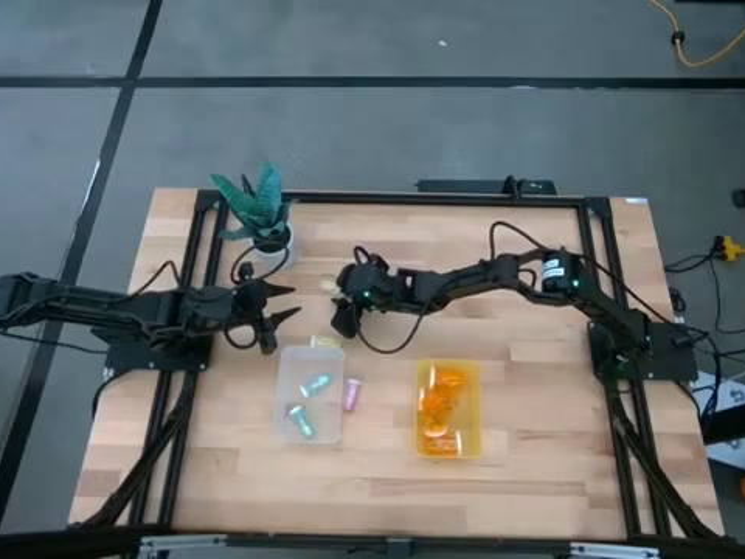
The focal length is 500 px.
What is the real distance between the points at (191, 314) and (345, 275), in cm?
28.9
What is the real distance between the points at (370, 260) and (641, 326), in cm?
54.2
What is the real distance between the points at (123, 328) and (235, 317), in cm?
20.3
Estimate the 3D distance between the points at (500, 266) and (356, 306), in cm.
35.0
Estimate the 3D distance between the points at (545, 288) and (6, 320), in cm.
86.1
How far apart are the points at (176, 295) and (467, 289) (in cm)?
51.5
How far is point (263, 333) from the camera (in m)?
0.918
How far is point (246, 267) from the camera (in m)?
0.956
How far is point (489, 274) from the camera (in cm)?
80.1
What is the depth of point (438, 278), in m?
0.889
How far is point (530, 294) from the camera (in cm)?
77.7
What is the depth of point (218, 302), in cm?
83.1
